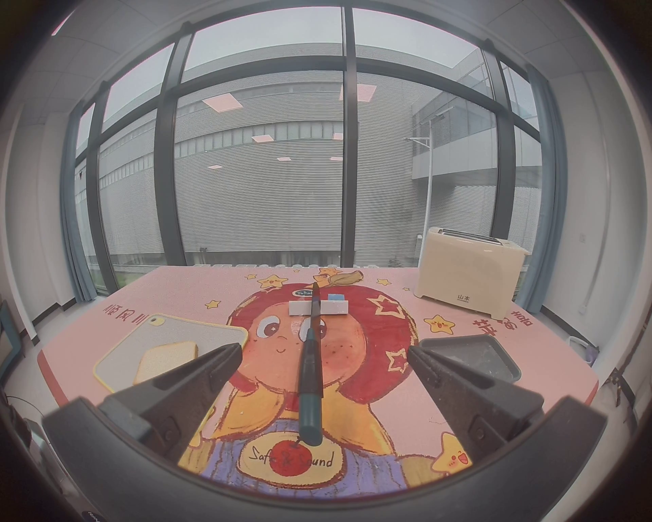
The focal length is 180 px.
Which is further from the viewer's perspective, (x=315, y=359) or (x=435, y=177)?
(x=435, y=177)

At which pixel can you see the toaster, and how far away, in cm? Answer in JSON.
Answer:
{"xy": [469, 271], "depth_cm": 30.6}

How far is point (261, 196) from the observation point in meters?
1.205

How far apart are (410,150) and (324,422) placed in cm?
143.6

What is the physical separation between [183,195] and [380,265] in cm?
171.6

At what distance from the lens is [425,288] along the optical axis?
0.377 metres

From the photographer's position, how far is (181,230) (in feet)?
4.193

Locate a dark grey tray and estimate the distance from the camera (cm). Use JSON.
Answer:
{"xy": [475, 354], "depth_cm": 20.6}

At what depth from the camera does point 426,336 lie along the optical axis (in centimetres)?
27.3

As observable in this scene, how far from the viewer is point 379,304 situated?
1.235ft

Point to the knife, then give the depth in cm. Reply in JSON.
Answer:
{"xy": [310, 371], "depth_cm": 16.1}

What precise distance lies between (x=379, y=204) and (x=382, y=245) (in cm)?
29.9

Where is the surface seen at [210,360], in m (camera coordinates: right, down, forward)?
(-0.054, 0.047, 0.067)

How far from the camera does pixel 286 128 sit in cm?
104.6

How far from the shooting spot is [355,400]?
6.98 inches

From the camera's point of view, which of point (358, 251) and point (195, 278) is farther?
point (358, 251)

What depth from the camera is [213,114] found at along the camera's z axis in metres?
0.980

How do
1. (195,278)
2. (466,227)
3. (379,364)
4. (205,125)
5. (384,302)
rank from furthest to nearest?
(466,227), (205,125), (195,278), (384,302), (379,364)

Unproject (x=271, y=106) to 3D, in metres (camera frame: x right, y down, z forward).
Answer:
(-0.381, -1.105, 0.985)

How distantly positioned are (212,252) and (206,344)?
134.2 cm
